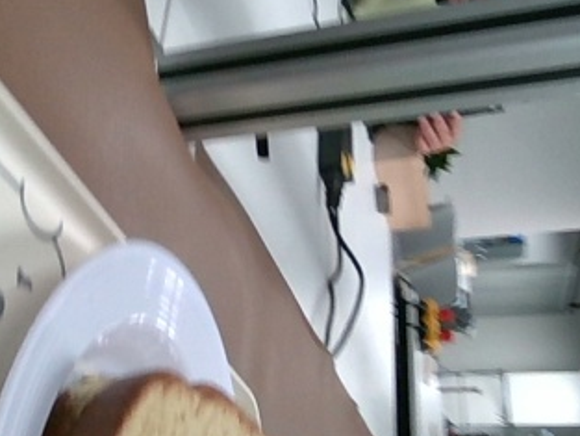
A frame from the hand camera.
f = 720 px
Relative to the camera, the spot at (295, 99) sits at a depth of 37 cm.
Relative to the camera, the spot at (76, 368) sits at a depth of 26 cm.
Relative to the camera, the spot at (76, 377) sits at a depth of 25 cm.
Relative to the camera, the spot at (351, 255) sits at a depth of 102 cm.
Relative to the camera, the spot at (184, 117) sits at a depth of 38 cm.
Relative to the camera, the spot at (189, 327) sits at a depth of 33 cm.
